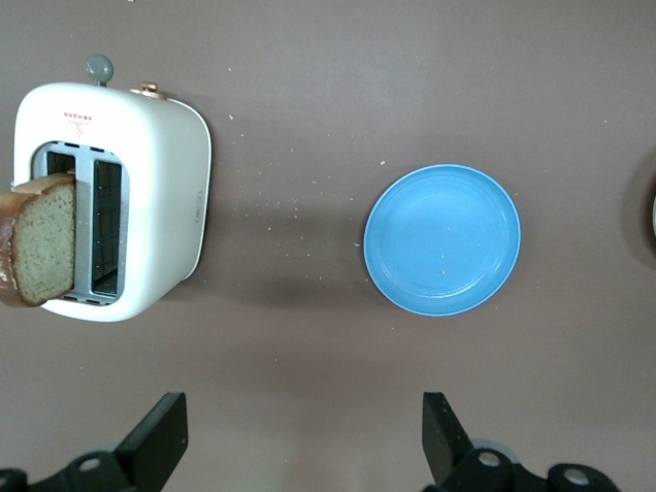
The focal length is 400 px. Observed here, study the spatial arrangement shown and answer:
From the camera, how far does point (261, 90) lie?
1.593 feet

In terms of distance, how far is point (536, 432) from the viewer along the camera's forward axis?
0.597 m

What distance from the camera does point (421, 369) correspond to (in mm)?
576

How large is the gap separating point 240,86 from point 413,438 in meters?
0.556

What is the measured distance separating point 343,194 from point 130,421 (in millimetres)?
477

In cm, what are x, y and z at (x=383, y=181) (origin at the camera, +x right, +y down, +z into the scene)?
(7.0, -8.3, 51.0)

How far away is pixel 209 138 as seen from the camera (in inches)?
19.34

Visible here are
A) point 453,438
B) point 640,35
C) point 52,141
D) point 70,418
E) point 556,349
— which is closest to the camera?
point 453,438

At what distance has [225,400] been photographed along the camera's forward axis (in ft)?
1.956

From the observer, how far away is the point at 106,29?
472 millimetres

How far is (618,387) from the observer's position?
22.64 inches

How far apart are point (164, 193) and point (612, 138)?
527 millimetres

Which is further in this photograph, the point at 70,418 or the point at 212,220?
the point at 70,418

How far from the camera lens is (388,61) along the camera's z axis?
1.558ft

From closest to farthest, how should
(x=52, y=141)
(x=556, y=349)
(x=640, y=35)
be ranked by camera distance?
(x=52, y=141) < (x=640, y=35) < (x=556, y=349)

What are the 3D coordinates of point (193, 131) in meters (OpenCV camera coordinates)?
(-0.149, -0.127, 0.444)

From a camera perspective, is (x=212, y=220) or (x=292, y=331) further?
(x=292, y=331)

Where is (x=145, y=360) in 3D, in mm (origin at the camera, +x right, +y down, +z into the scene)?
(-266, 168, 582)

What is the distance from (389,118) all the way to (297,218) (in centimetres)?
17.0

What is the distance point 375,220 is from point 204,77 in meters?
0.271

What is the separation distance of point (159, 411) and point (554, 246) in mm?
535

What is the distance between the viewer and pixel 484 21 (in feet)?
1.516

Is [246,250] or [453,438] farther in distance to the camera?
[246,250]
